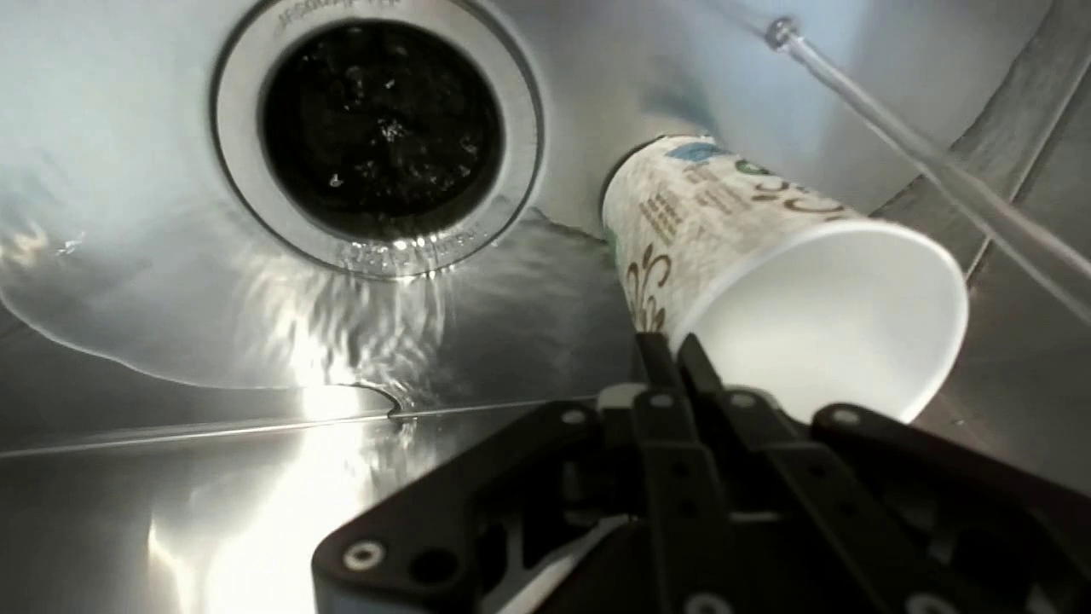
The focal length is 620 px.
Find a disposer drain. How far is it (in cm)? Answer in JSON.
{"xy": [377, 109], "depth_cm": 23.8}
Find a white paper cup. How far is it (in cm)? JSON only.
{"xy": [816, 292], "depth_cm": 19.3}
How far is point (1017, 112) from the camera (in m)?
0.270
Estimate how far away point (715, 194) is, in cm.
17.9
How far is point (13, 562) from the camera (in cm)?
25.0
